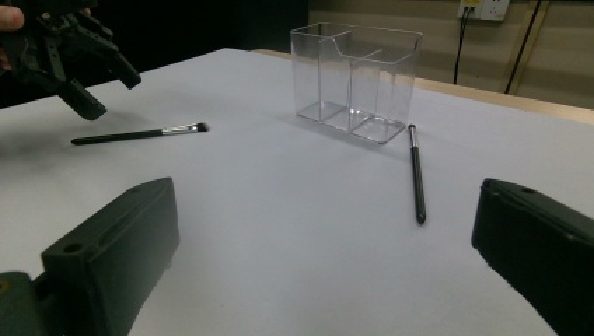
Judging by eye, the point at (282, 182) is 275mm from the camera.
A straight line from the point at (273, 161) to the point at (440, 59) would be 1393mm long.
The front-to-back separation from the point at (111, 58) back to the point at (440, 59) is 1046mm.
The real-world distance between the point at (541, 205) and the point at (111, 58) is approximately 426mm.
